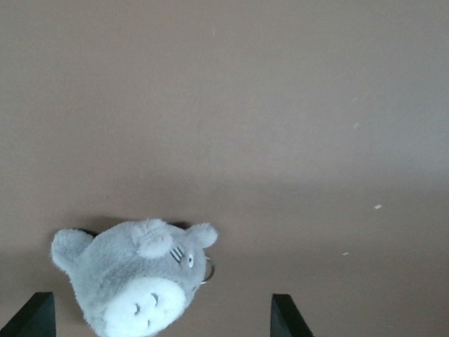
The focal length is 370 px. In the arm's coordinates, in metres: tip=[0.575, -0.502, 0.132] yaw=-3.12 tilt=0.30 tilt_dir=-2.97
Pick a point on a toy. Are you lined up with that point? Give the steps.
Toy: pixel (131, 276)
Where the gripper would land: (140, 276)
Error right in the picture ≈ -0.005 m
Error up in the picture ≈ 0.000 m
Picture right, in the arm's axes = (cos(yaw), sin(yaw)) = (cos(-3.12), sin(-3.12)) = (-1.000, -0.022)
Picture up, in the arm's axes = (-sin(yaw), cos(yaw)) = (0.022, -1.000)
Move = error right × picture right + error up × picture up = -0.005 × (-1.000, -0.022) + 0.000 × (0.022, -1.000) = (0.005, 0.000) m
New position = tip + move = (0.575, -0.502) + (0.005, 0.000) = (0.580, -0.502) m
Length of the move = √(0.005² + 0.000²) = 0.005 m
Lined up (within 0.02 m)? 0.005 < 0.02, so yes
